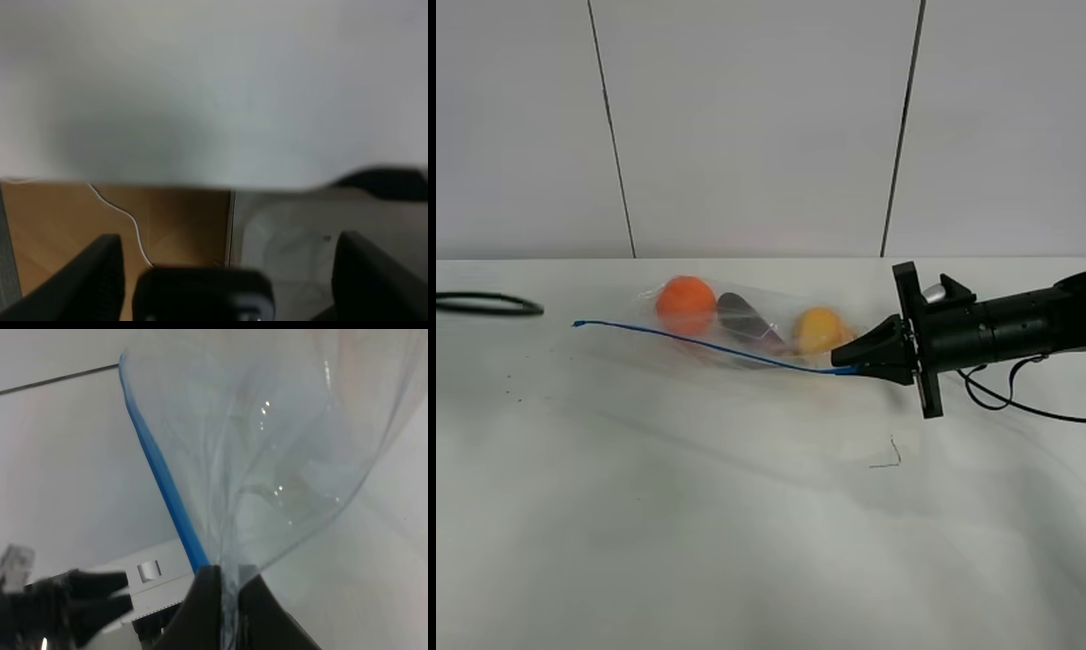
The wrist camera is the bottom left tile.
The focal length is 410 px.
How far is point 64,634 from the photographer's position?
3.46 inches

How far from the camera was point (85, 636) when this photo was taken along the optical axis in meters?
0.10

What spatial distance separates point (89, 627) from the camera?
104 millimetres

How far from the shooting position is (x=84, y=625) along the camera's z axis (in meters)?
0.10
